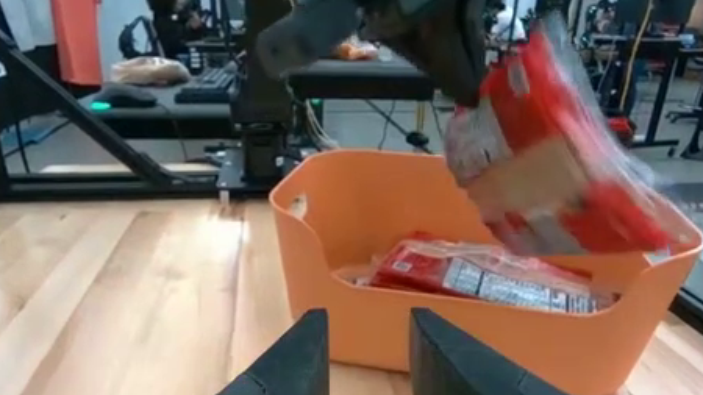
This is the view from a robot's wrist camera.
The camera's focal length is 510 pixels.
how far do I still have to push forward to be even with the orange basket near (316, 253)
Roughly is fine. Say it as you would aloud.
eight inches
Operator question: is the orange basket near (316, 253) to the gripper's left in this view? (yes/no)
yes
